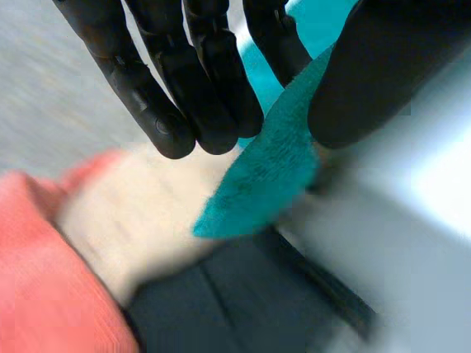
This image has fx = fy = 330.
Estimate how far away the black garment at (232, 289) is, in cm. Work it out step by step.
Real size ≈ 13.5 cm
Endpoints: (138, 289), (350, 289)
Size in the image = 350 - 138 = 212 px
Distance from the camera = focal length * real size / size in the image = 330 * 13.5 / 212 = 21.0 cm
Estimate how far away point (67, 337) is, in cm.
19.0
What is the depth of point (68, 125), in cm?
56.8
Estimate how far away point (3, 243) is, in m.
0.24
